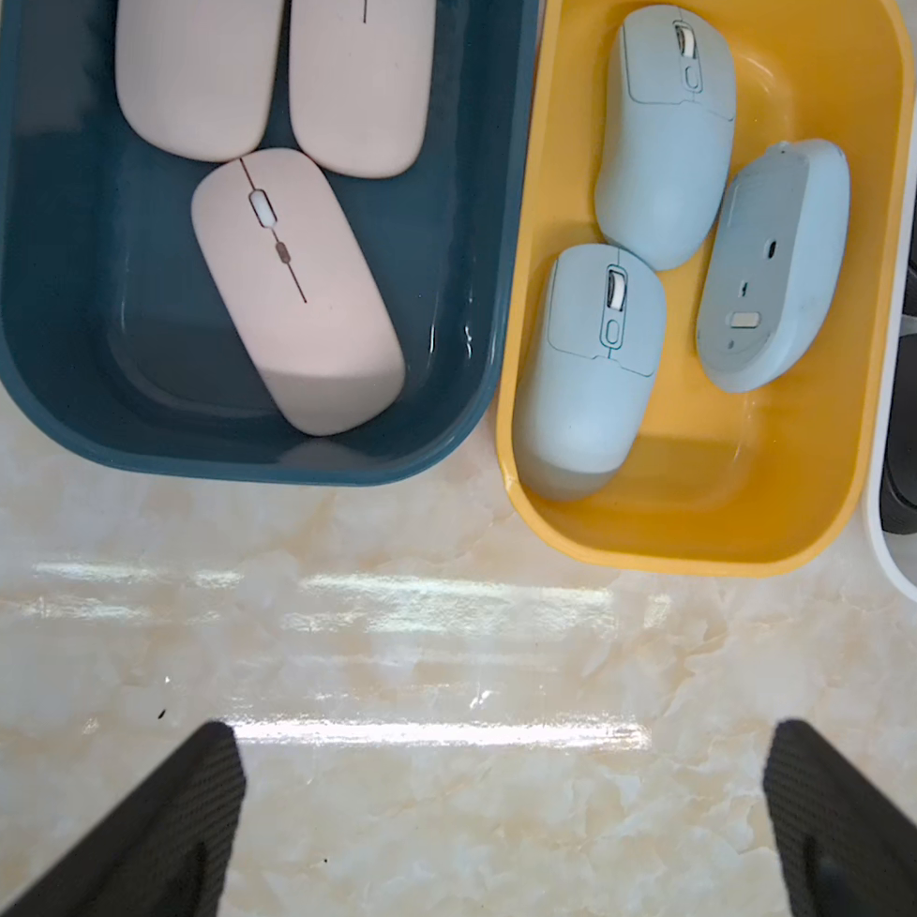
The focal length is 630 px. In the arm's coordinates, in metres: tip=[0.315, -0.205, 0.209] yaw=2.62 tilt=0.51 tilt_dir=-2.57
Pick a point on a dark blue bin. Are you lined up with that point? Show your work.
Dark blue bin: at (45, 246)
Going straight down, the gripper lands at: (401, 516)
Offset right in the image ≈ -0.123 m
Offset up in the image ≈ 0.099 m
Image right, in the arm's axes = (cos(yaw), sin(yaw)) = (cos(2.62), sin(2.62)) = (-0.867, 0.498)
Image up, in the arm's axes = (-sin(yaw), cos(yaw)) = (-0.498, -0.867)
Move = offset right × image right + offset up × image up = -0.123 × (-0.867, 0.498) + 0.099 × (-0.498, -0.867) = (0.057, -0.147) m
Target = tip + move = (0.315, -0.205) + (0.057, -0.147) = (0.372, -0.352) m
Distance to move = √(0.057² + (-0.147)²) = 0.158 m
Lined up (within 0.02 m)? 0.158 ≥ 0.02, so no
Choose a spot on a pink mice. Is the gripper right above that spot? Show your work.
Pink mice: at (298, 293)
Going straight down, the gripper lands at: (401, 516)
Offset right in the image ≈ -0.042 m
Offset up in the image ≈ 0.089 m
Image right, in the arm's axes = (cos(yaw), sin(yaw)) = (cos(2.62), sin(2.62)) = (-0.867, 0.498)
Image up, in the arm's axes = (-sin(yaw), cos(yaw)) = (-0.498, -0.867)
Move = offset right × image right + offset up × image up = -0.042 × (-0.867, 0.498) + 0.089 × (-0.498, -0.867) = (-0.008, -0.098) m
Target = tip + move = (0.315, -0.205) + (-0.008, -0.098) = (0.307, -0.303) m
Distance to move = √((-0.008)² + (-0.098)²) = 0.098 m
Lined up (within 0.02 m)? 0.098 ≥ 0.02, so no
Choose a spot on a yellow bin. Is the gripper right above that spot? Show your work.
Yellow bin: at (833, 457)
Going straight down, the gripper lands at: (401, 516)
Offset right in the image ≈ 0.184 m
Offset up in the image ≈ 0.026 m
Image right, in the arm's axes = (cos(yaw), sin(yaw)) = (cos(2.62), sin(2.62)) = (-0.867, 0.498)
Image up, in the arm's axes = (-sin(yaw), cos(yaw)) = (-0.498, -0.867)
Move = offset right × image right + offset up × image up = 0.184 × (-0.867, 0.498) + 0.026 × (-0.498, -0.867) = (-0.172, 0.069) m
Target = tip + move = (0.315, -0.205) + (-0.172, 0.069) = (0.143, -0.136) m
Distance to move = √((-0.172)² + 0.069²) = 0.185 m
Lined up (within 0.02 m)? 0.185 ≥ 0.02, so no
